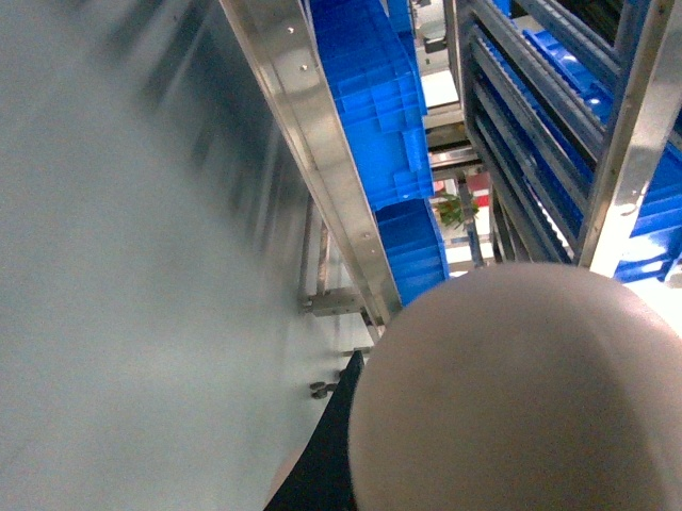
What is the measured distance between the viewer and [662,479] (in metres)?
0.065

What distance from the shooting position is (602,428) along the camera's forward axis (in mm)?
67

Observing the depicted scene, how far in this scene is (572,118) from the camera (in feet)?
3.184

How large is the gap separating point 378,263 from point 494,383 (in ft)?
3.229

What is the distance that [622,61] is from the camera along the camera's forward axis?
678 millimetres

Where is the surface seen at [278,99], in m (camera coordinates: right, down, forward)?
(-0.119, -0.277, 0.702)

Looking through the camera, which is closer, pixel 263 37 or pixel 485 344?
pixel 485 344

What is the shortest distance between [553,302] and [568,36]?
40.69 inches

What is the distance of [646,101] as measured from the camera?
677mm

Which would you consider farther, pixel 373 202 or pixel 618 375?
pixel 373 202

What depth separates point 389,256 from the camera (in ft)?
3.515

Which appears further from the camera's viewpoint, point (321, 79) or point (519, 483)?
point (321, 79)

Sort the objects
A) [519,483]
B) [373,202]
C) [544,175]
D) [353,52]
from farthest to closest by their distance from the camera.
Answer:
[544,175]
[373,202]
[353,52]
[519,483]

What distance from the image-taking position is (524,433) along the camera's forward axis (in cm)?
6.9

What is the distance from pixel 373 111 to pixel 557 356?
2.613 ft

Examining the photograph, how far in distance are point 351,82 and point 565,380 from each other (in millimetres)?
777

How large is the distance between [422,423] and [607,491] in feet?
0.097

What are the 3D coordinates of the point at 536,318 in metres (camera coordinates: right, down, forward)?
(0.033, 0.009, 0.076)

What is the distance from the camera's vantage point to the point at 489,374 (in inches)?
2.89

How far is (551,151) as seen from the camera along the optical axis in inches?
45.60

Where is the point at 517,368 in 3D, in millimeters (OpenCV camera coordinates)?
(28, 17, 73)

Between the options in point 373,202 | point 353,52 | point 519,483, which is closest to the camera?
point 519,483

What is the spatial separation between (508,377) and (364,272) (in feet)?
3.298
